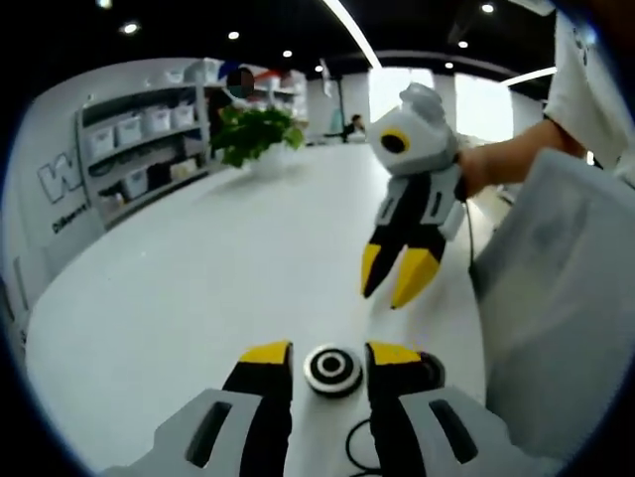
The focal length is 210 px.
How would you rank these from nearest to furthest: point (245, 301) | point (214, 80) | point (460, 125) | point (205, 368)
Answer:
point (205, 368) → point (245, 301) → point (214, 80) → point (460, 125)

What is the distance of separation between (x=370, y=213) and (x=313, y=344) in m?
0.28

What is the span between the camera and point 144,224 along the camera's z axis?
52.3 centimetres

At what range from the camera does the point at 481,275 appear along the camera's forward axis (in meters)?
0.21

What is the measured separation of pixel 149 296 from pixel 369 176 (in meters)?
0.65

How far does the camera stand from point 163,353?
0.15 m

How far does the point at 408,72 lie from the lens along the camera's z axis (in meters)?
3.40

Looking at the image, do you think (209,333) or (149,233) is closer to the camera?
(209,333)

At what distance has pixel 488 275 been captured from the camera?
0.20m

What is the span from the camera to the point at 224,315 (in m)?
0.20

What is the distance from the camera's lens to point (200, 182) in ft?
3.20

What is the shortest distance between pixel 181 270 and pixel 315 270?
218 mm

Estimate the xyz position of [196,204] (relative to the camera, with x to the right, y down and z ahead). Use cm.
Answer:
(-42.2, -13.3, 59.4)

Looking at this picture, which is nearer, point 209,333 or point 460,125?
point 209,333

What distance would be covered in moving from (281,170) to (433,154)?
2.358 feet

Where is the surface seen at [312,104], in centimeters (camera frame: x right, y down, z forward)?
(-32.5, -340.7, 433.8)

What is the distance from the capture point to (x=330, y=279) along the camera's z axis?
241 millimetres

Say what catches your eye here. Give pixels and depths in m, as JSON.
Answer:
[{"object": "small round metal wheel", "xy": [332, 369], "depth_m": 0.128}]
